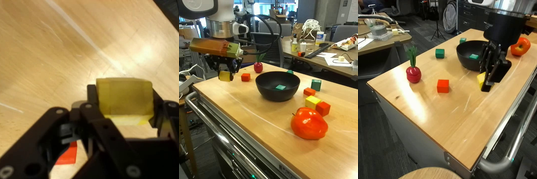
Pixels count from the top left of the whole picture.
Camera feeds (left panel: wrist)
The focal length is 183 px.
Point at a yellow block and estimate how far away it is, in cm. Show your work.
Location: (124, 95)
Opposite edges: (98, 102), (153, 100)
Apparent span = √((153 - 98)² + (102 - 100)²) = 55 px
Physical span ≈ 4.2 cm
Depth = focal length × physical span / apparent span = 183 × 4.2 / 55 = 14.0 cm
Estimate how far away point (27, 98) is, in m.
0.215
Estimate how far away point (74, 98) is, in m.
0.226
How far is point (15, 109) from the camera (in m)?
0.222
